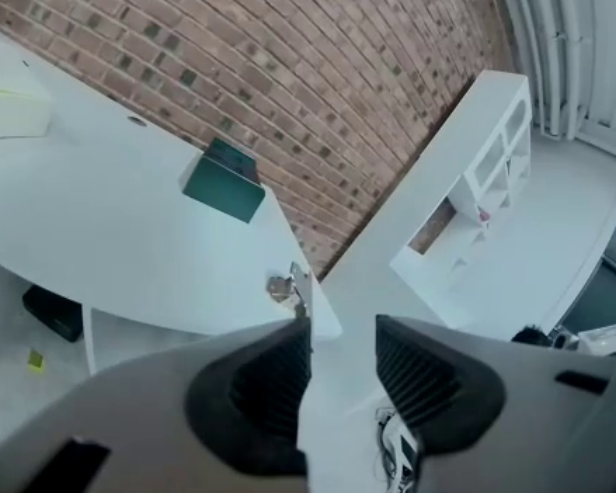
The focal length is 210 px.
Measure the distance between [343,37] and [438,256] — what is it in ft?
4.66

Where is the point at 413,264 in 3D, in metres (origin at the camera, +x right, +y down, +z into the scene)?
(0.600, 0.117, 1.128)

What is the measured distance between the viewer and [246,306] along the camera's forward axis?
0.877 ft

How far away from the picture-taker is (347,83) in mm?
638

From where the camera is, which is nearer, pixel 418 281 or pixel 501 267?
pixel 418 281

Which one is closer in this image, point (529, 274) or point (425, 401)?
point (425, 401)

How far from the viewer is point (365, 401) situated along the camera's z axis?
2.485ft

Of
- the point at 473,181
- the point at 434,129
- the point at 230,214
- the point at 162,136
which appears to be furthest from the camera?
the point at 434,129

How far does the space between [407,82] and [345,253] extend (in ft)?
2.88

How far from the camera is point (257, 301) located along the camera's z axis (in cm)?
28.7

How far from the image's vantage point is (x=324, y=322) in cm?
33.3

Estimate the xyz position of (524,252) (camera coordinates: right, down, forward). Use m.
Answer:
(1.531, 0.095, 1.063)

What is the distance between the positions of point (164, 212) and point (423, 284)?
1.02 meters

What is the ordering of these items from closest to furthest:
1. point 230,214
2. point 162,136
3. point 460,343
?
point 460,343 → point 230,214 → point 162,136

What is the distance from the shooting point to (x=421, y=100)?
2.498 feet

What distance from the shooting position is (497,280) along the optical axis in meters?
1.17

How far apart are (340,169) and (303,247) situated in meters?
0.42

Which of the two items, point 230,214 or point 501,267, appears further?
point 501,267

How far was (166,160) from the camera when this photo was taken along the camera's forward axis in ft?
1.36

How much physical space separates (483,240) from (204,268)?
5.886 feet

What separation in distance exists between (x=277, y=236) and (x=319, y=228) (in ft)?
1.84

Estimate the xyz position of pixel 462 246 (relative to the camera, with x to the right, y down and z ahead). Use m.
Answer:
(1.047, 0.026, 1.221)

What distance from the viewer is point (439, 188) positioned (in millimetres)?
772
